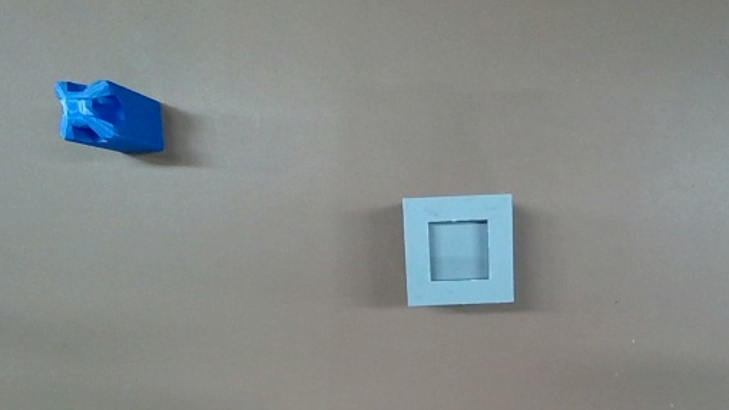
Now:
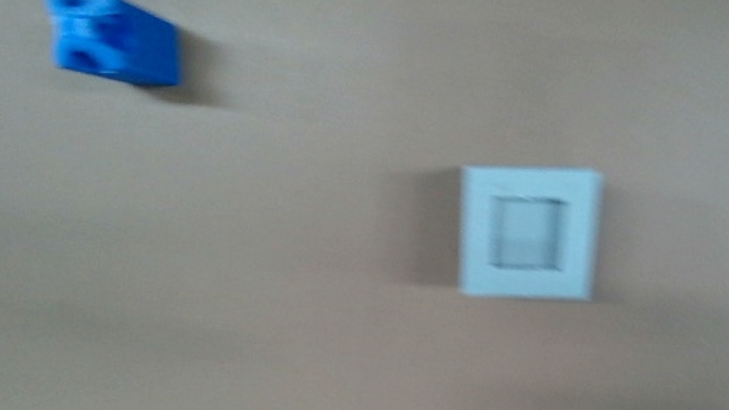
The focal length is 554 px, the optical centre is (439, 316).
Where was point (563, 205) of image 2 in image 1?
[488, 225]
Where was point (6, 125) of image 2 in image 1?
[17, 192]
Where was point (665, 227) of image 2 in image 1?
[584, 242]
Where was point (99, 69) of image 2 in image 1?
[97, 140]
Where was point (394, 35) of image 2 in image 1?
[342, 99]
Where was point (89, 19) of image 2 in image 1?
[90, 100]
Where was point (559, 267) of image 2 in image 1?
[489, 277]
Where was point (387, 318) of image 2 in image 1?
[351, 338]
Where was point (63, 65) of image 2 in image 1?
[67, 138]
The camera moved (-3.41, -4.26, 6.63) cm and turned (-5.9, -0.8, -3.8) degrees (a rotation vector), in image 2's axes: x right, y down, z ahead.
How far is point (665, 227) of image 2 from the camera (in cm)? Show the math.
Match in image 1: (584, 242)
Lens distortion: small
With the camera's turn undone = (584, 242) rotated by (5.9, 0.8, 3.8) degrees = (602, 193)
Parallax in x = 602 − 665 = -63 px
Pixels from centre = 602 − 439 = 163 px
Depth = (focal length × move right − pixels from centre × move ahead) ÷ parallax = (554 × (-3.41) − 163 × 6.63) ÷ (-63) = (-1889.14 − 1080.69) ÷ (-63) = -2969.83 ÷ (-63) = 47.1 cm
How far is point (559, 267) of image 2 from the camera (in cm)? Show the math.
Match in image 1: (489, 277)
Lens distortion: small
With the camera's turn undone = (489, 277) rotated by (5.9, 0.8, 3.8) degrees = (502, 223)
Parallax in x = 502 − 559 = -57 px
Pixels from centre = 502 − 439 = 63 px
Depth = (focal length × move right − pixels from centre × move ahead) ÷ parallax = (554 × (-3.41) − 63 × 6.63) ÷ (-57) = (-1889.14 − 417.69) ÷ (-57) = -2306.83 ÷ (-57) = 40.5 cm
